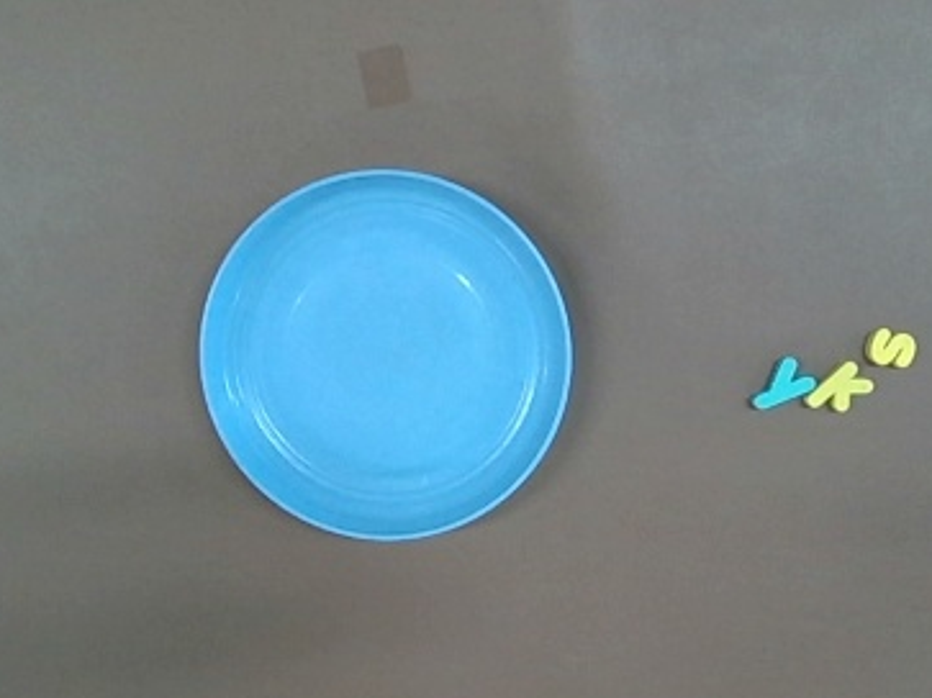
The blue plate at (386,332) measures 19.7 centimeters across.
In camera coordinates, the blue plate at (386,332) has a depth of 54.3 centimeters.
